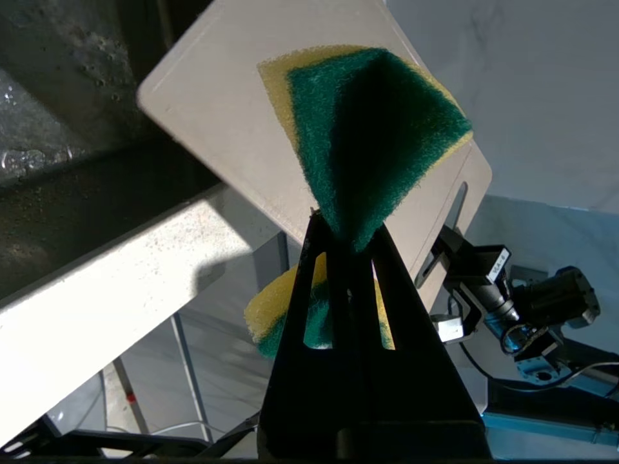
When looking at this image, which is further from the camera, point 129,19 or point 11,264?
point 129,19

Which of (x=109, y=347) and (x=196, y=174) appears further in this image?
(x=196, y=174)

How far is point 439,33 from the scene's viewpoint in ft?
1.851

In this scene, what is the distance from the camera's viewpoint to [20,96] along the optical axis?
44.1 centimetres

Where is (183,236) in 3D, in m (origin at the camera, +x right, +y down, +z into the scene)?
(-0.125, 0.005, 0.418)

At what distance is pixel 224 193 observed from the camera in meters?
0.454

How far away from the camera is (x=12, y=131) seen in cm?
43.9

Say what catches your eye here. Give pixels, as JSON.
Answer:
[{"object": "sponge", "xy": [371, 109]}]

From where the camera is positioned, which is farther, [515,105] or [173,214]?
[515,105]

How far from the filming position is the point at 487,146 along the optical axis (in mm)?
591

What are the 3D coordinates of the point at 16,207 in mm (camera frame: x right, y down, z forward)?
(-287, -24, 410)

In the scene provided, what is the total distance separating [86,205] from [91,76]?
184 mm

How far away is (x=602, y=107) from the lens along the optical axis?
51.0 centimetres

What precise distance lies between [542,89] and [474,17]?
12.7cm

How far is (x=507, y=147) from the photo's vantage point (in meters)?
0.578

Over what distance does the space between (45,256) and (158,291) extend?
0.324 feet

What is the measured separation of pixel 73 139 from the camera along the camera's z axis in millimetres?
494

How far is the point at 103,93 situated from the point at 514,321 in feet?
1.832
